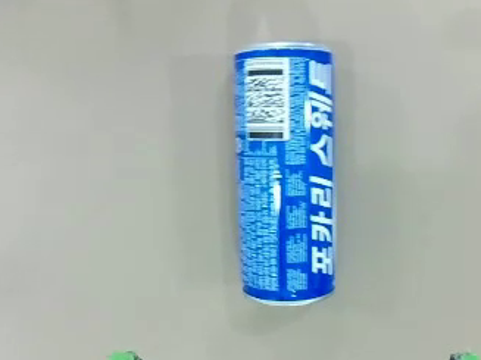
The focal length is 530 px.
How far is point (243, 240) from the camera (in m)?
0.274
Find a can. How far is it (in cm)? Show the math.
Position in the image: (287, 175)
Endpoints: (284, 44), (284, 304)
Span in pixels = 304 − 44 = 260 px
True span ≈ 12.9 cm
Distance from the camera = focal length × true span / span in pixels = 530 × 12.9 / 260 = 26.3 cm
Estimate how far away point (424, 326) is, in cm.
34.6
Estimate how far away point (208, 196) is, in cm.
30.4
